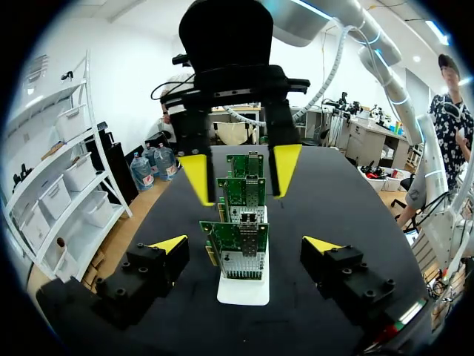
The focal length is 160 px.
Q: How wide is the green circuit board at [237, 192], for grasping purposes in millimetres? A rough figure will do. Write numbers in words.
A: Fifty-six millimetres.
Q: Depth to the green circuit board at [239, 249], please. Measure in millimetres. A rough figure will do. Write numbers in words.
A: One hundred fifty-three millimetres.
